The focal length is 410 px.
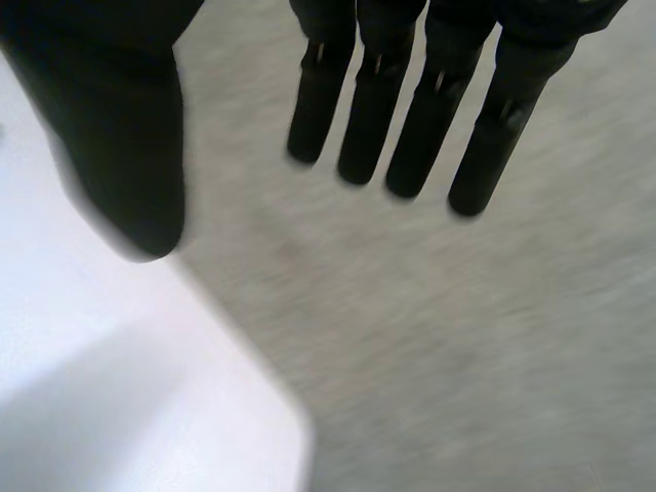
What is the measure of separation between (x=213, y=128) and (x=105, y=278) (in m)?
0.272

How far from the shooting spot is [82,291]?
17.02 inches

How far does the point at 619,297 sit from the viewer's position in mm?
595

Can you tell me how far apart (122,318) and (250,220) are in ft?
0.800

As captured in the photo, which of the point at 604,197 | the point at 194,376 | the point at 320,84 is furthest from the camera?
the point at 604,197

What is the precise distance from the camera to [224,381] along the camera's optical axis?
21.15 inches

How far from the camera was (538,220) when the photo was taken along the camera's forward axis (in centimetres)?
59.2

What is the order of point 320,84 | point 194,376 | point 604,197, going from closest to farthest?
1. point 320,84
2. point 194,376
3. point 604,197

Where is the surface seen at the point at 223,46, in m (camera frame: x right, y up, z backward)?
(-0.147, 0.287, -0.588)

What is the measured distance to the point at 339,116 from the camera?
0.594 m

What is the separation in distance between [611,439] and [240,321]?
2.031 ft

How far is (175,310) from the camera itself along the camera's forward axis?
550 millimetres

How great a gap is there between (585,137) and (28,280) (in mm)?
704

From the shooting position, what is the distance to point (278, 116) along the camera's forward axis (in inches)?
23.68

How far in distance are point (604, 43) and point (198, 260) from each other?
0.664 metres

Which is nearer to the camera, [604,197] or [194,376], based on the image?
[194,376]

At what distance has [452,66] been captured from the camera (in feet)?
0.395

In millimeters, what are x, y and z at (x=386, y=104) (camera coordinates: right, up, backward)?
(21, 47, -137)

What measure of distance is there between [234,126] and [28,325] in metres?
0.378

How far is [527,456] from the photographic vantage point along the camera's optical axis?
65.5cm

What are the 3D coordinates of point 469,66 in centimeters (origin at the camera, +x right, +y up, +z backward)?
(4.4, 5.4, -12.2)

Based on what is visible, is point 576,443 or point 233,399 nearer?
point 233,399

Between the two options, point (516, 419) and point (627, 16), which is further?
point (516, 419)
